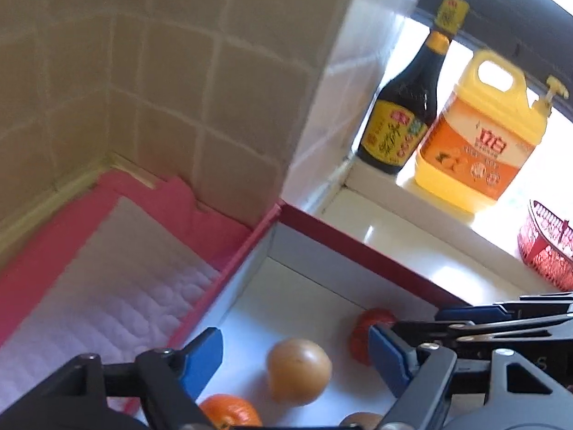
In reality, the tan round fruit at 298,367 is 3.6 centimetres wide.
The real-world distance between the red basket at 544,233 and the orange at 226,411 is approximately 44.6 centimetres.
